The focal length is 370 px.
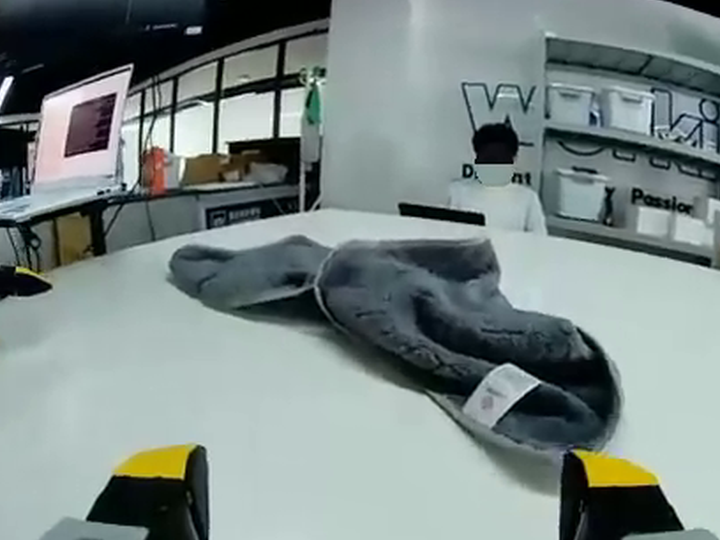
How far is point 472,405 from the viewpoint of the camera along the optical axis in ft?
0.739

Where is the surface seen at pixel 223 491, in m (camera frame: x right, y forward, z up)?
(-0.076, 0.166, -0.119)

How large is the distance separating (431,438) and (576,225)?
1970 millimetres

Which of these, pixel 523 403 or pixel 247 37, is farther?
pixel 247 37

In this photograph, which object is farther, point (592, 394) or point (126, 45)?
point (126, 45)

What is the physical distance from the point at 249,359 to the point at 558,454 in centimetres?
25.0

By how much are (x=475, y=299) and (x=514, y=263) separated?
358 mm

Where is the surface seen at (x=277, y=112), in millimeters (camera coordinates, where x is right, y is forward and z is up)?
(-917, 3751, 1725)

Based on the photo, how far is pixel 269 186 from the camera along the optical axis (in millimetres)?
2607

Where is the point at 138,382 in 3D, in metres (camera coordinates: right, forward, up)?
(-0.182, 0.256, -0.090)

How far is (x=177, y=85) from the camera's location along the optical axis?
4495 millimetres

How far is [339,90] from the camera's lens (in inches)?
106.20

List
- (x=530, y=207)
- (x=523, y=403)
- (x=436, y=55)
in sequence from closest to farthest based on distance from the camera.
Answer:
(x=523, y=403)
(x=530, y=207)
(x=436, y=55)

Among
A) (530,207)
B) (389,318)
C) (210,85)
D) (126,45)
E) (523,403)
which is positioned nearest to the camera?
(523,403)

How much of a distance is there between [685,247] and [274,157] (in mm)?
3191

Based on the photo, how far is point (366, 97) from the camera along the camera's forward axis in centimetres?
261.5

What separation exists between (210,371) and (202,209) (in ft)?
6.878

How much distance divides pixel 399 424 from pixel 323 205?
110.14 inches

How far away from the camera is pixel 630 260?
2.379ft

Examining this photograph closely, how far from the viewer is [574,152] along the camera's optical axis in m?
2.116

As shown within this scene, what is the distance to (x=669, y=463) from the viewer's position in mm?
154

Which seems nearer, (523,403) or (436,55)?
(523,403)

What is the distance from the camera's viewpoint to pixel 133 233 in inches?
68.43
